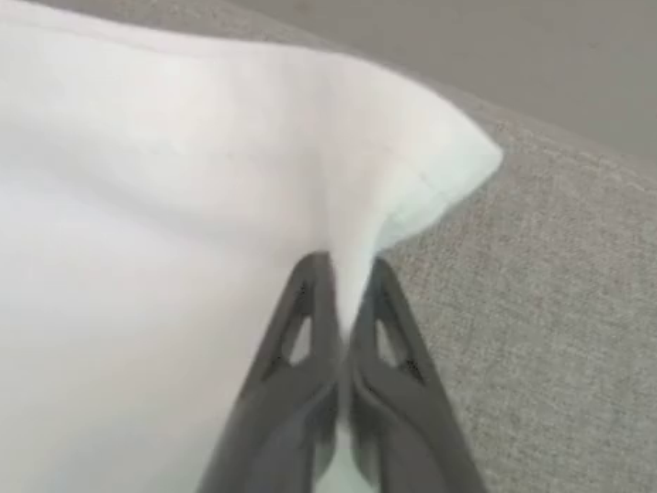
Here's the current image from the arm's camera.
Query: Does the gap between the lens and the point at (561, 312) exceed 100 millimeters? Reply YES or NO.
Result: YES
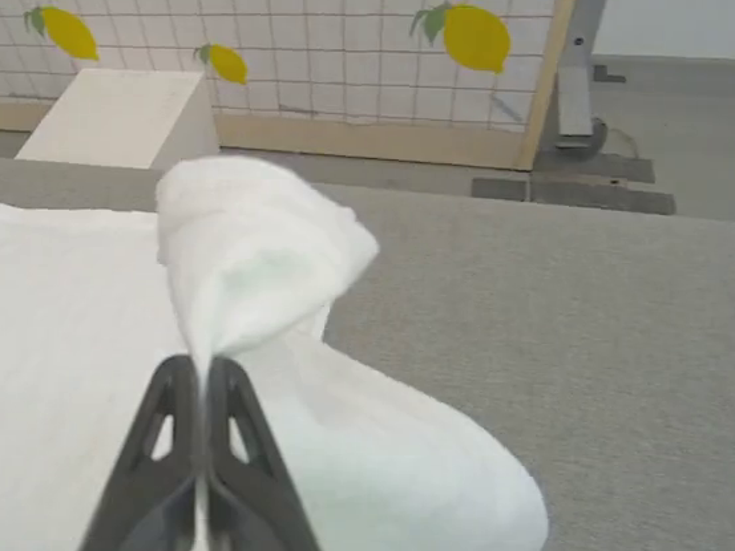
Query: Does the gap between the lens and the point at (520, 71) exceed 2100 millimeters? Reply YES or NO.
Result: NO
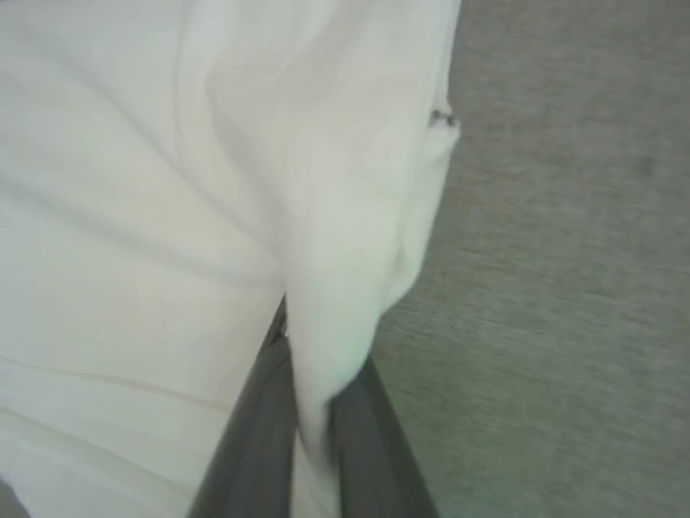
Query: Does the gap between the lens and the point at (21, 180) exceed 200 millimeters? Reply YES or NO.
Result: NO
